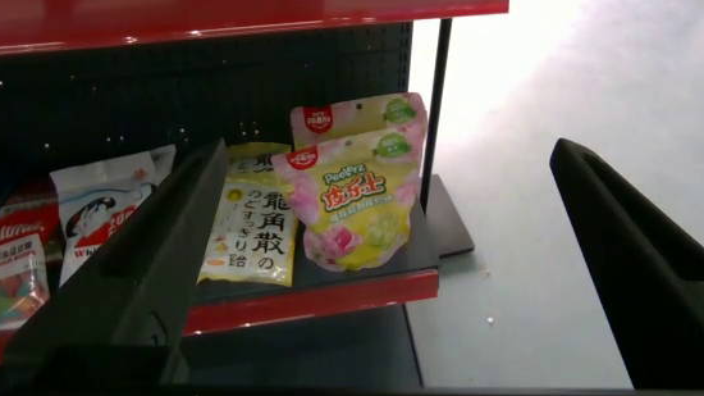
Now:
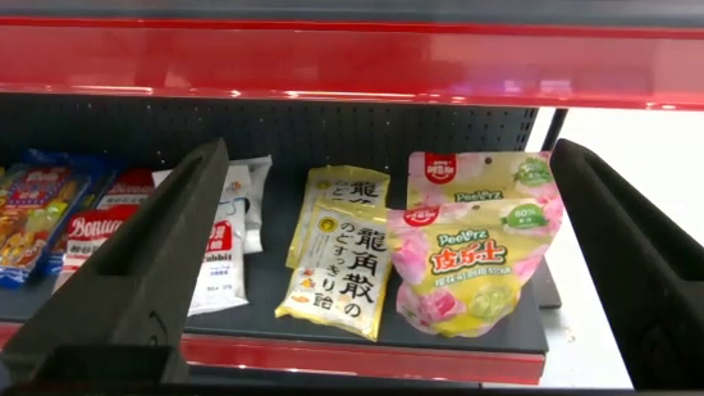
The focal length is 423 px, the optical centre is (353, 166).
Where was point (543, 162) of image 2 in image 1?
[405, 101]
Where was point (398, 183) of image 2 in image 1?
hidden
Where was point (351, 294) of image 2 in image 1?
[263, 249]
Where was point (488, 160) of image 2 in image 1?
[359, 106]
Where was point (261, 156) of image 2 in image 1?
[164, 146]
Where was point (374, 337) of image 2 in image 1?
[289, 283]
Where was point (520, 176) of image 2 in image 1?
[388, 115]
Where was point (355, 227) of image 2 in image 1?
[261, 193]
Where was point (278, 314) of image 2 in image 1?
[198, 280]
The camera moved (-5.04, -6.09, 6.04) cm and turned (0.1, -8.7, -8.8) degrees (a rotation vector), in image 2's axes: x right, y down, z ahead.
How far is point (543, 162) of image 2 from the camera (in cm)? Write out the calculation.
Match in image 1: (405, 101)
Lens distortion: small
Corrected for the turn = (405, 101) rotated by (-0.1, 8.7, 8.8) degrees = (481, 114)
Parallax in x = 481 - 543 = -62 px
Pixels from centre = 481 - 353 = 128 px
Depth = (focal length · move right - pixels from centre · move ahead) / parallax = (423 · (-5.04) - 128 · 6.04) / (-62) = (-2131.92 - 773.12) / (-62) = -2905.04 / (-62) = 46.9 cm
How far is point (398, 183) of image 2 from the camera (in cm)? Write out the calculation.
Match in image 1: hidden, so can't triangulate
Depth by eye ≈ 70.4 cm
